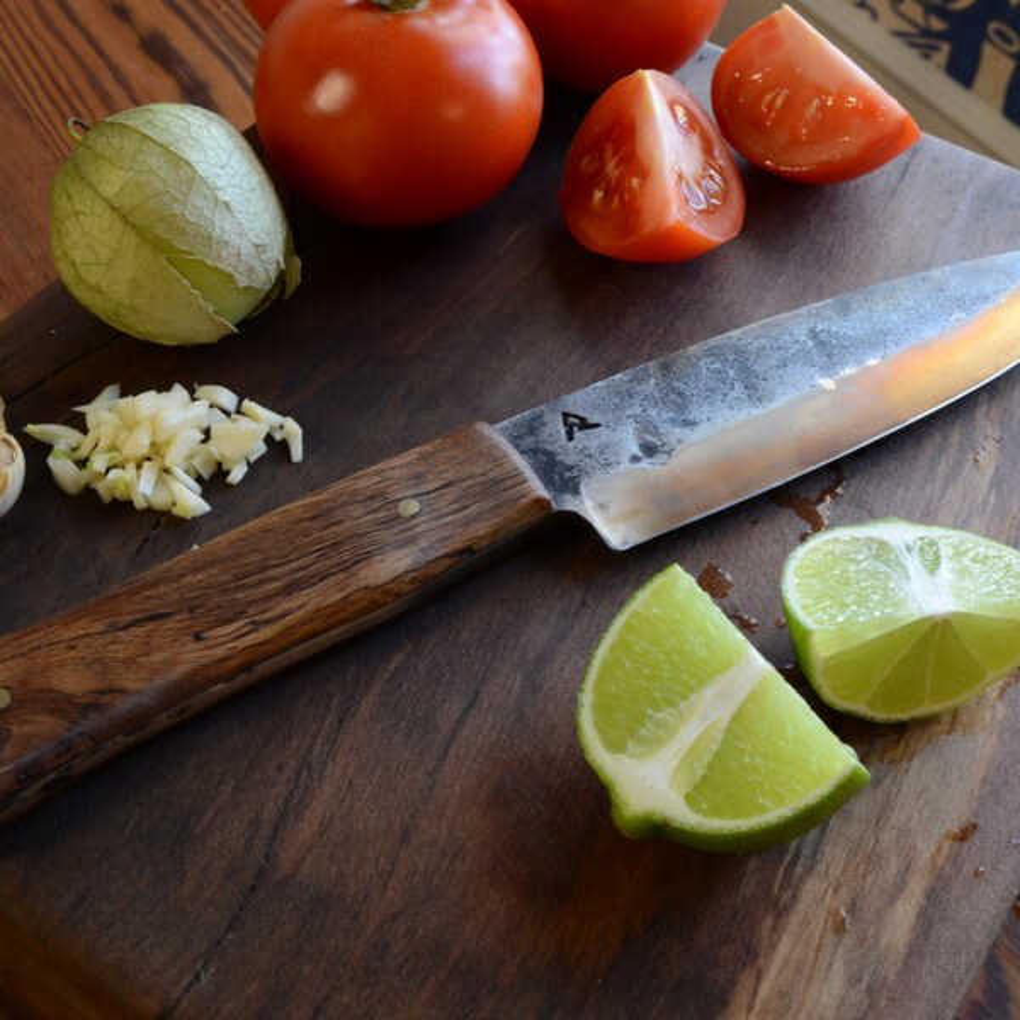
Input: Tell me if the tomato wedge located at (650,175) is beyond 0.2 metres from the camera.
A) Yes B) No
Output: A
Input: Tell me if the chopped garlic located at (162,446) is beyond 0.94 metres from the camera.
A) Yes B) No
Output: B
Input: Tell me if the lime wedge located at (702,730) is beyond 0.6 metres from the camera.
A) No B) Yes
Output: A
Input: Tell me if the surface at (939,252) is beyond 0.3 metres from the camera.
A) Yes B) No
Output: A
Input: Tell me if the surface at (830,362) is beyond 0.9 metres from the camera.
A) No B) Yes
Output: A
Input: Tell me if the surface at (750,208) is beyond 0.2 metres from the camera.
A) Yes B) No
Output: A
